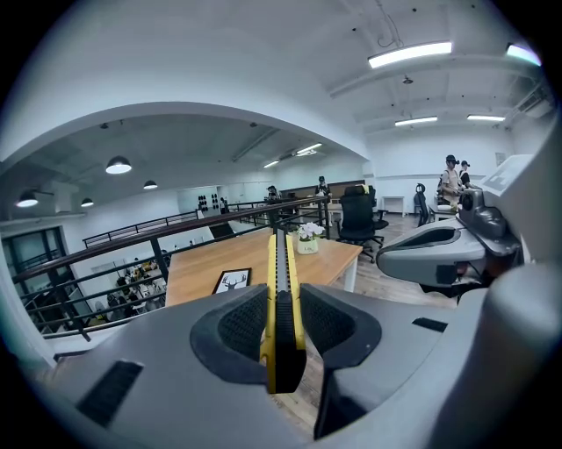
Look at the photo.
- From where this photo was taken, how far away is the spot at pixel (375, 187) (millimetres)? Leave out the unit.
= 4397
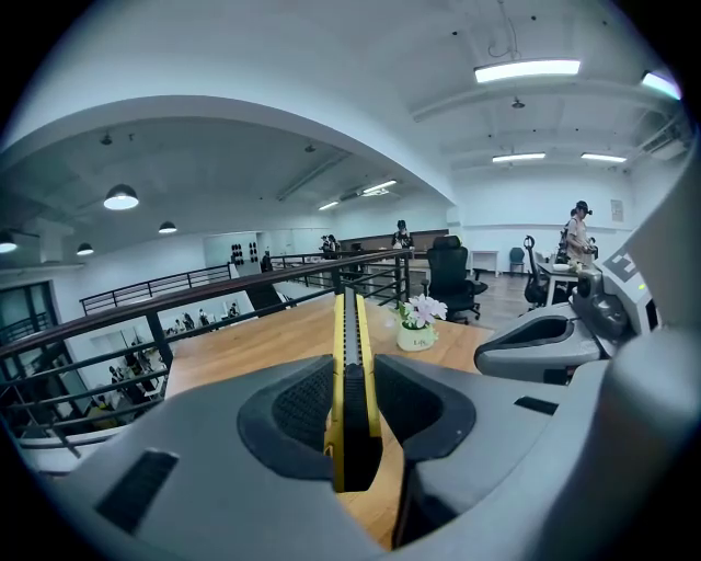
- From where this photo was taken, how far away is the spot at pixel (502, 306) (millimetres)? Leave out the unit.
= 2170
